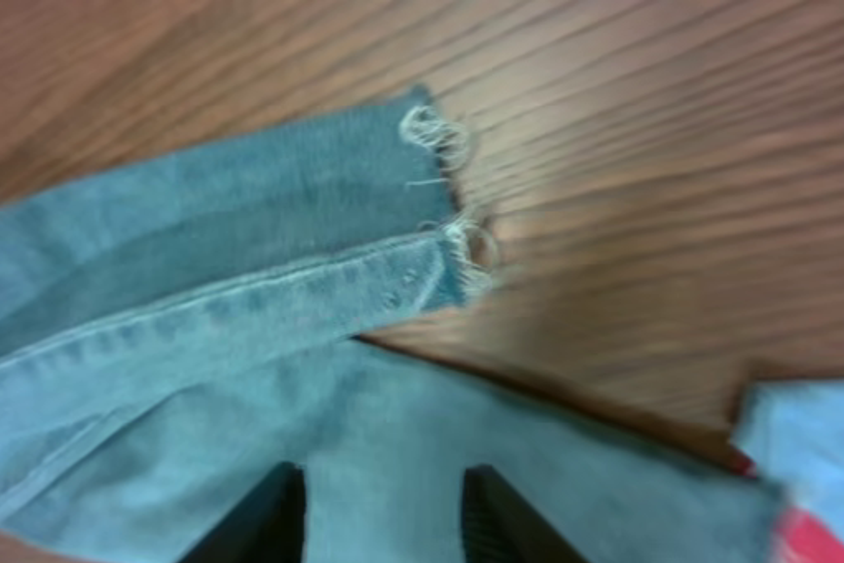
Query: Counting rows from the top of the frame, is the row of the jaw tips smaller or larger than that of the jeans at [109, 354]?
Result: larger
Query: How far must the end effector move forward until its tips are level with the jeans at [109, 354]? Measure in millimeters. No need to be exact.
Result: ~162 millimeters
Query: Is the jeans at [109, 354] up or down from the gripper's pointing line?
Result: down
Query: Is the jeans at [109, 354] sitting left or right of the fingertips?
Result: left
